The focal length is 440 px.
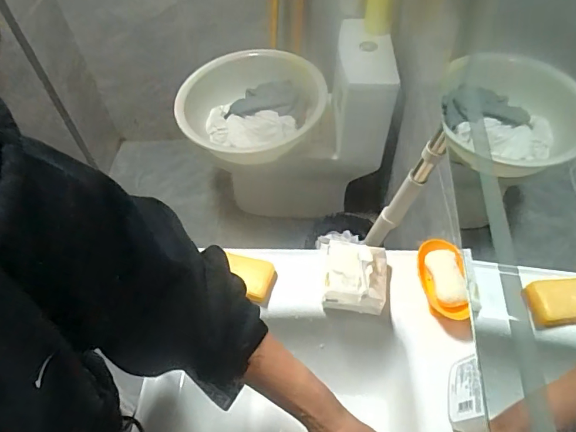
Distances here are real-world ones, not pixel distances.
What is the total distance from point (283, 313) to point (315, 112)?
2.796 feet

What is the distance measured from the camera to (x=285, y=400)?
472 mm

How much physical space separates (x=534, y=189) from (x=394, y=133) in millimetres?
678

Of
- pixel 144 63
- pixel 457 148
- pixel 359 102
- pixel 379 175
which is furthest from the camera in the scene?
pixel 144 63

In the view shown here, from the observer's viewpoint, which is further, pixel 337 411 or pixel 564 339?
pixel 564 339

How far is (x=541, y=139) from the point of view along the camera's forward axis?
52.08 inches

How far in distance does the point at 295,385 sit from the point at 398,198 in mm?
339

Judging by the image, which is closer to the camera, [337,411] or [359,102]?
[337,411]

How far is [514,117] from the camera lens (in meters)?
1.29

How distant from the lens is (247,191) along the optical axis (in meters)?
1.71

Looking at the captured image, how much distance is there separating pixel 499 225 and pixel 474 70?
508 mm

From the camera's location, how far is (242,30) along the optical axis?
1689 mm

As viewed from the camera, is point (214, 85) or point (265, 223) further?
point (265, 223)

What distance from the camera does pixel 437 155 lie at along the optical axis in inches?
22.77

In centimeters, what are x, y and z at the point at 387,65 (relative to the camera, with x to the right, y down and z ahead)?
(29.8, -45.2, 131.9)

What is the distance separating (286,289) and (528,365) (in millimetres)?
365

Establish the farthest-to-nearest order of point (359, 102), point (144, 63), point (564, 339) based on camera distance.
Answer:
point (144, 63)
point (359, 102)
point (564, 339)

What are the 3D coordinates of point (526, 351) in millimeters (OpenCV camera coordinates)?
(342, 195, 629)

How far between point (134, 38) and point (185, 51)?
215mm

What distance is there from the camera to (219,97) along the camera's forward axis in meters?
1.45

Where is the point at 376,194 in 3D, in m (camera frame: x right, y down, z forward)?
(0.341, -0.083, 1.698)

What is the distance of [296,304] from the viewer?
66.9 cm

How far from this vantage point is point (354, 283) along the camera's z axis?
63.4 centimetres
